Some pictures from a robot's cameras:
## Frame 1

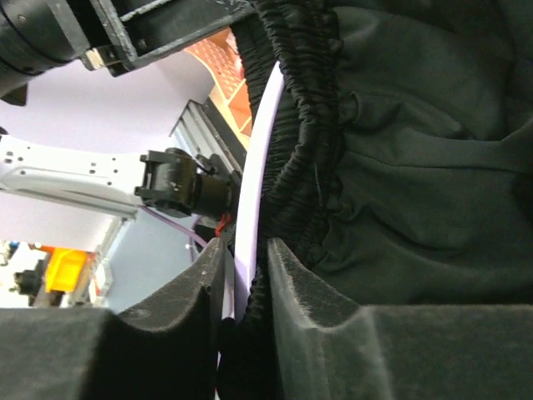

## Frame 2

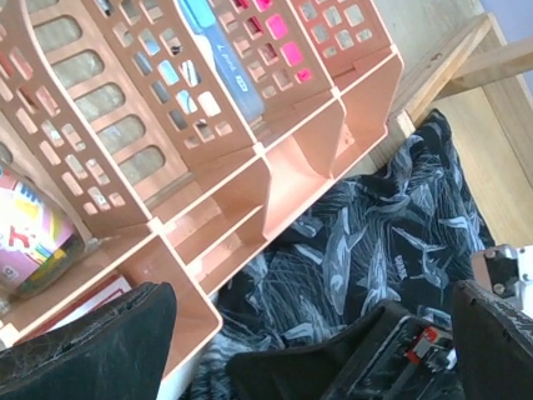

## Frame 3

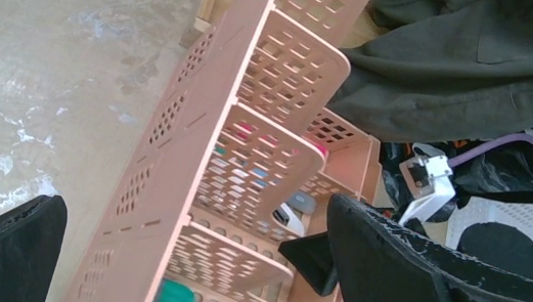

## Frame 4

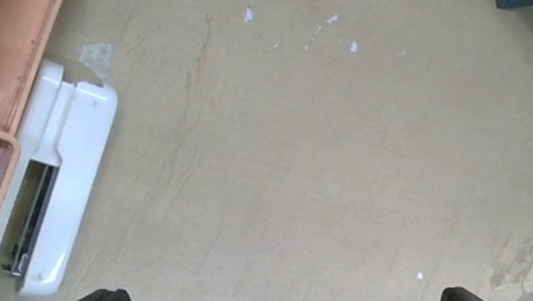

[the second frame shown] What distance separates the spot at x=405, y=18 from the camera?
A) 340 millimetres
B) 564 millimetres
B
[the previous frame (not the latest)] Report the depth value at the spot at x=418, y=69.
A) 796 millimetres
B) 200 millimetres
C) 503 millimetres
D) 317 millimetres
C
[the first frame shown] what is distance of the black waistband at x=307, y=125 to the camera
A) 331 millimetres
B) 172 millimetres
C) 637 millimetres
B
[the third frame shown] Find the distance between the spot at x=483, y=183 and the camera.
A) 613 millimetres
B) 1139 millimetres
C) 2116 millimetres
A
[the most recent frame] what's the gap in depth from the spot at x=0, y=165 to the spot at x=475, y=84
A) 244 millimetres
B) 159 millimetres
B
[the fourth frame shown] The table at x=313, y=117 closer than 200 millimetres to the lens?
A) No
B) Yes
A
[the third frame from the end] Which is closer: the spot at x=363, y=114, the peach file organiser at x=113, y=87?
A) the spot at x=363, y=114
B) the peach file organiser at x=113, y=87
B
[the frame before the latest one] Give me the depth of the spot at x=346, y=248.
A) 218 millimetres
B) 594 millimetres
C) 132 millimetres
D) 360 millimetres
C
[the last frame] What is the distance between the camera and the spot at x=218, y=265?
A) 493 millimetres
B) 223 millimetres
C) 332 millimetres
C
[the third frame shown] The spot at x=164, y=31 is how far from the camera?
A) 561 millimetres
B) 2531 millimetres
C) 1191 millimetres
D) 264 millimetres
A
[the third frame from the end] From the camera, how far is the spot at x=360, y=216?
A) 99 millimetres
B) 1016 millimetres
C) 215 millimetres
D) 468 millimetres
D
